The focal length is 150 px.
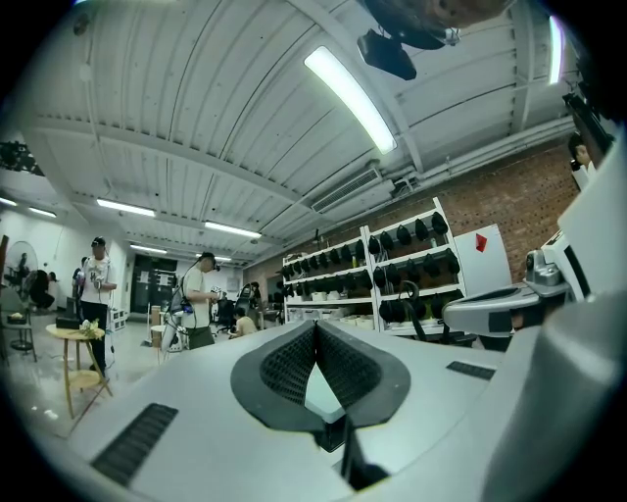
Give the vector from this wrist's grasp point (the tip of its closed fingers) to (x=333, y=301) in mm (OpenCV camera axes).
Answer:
(329, 800, 2186)

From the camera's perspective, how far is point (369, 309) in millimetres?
2370

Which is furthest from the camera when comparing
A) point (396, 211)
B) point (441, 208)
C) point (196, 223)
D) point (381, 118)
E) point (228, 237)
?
point (228, 237)

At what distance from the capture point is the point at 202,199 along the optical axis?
8.051 ft

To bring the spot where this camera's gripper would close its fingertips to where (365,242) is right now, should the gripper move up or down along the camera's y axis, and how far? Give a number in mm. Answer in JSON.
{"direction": "up", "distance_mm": 138}

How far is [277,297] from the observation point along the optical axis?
13.118ft

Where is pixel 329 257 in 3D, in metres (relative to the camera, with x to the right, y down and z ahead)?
(0.277, 0.144, 2.391)

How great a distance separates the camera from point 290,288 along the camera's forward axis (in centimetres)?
306.5

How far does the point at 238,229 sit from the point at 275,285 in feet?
6.627

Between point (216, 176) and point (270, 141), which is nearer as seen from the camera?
point (270, 141)

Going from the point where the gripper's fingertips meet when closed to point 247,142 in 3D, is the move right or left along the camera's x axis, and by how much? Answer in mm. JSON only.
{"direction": "left", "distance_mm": 852}

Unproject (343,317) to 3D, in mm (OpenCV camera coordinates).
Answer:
(499, 1115, 2254)

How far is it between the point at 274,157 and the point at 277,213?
1505 mm

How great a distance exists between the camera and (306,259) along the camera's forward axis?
2864 mm

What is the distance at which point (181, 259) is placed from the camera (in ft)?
13.732

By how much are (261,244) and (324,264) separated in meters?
2.989

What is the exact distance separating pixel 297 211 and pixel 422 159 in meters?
2.666

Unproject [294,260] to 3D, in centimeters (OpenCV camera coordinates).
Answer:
(-40.1, 25.9, 323.5)

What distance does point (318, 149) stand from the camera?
6.007 feet

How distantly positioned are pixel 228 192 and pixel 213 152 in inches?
35.41

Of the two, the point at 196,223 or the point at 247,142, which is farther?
the point at 196,223

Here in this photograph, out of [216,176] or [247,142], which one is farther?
[216,176]

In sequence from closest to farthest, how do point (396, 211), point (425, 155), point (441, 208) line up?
point (441, 208) < point (425, 155) < point (396, 211)

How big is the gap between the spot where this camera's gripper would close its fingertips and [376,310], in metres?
2.002

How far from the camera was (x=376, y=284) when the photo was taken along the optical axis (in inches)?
71.88

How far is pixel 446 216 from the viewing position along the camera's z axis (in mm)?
1851

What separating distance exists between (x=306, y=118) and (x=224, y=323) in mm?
5898
